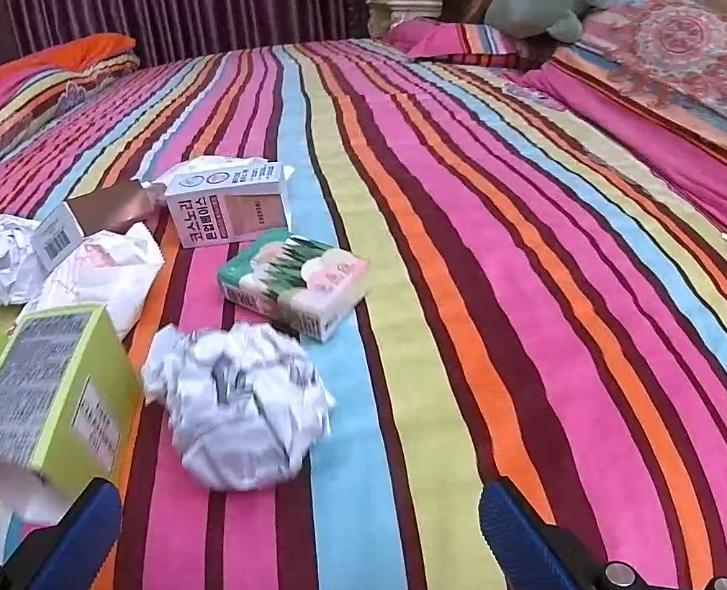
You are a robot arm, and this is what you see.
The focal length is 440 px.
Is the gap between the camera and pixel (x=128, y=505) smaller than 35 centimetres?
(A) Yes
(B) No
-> A
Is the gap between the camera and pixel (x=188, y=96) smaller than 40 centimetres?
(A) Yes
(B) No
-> B
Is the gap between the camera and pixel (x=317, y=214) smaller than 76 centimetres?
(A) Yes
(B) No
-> A
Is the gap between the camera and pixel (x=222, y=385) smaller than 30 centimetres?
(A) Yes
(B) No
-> A
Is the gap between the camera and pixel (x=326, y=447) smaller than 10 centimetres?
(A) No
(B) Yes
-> A
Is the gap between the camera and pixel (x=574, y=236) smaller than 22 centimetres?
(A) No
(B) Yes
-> A
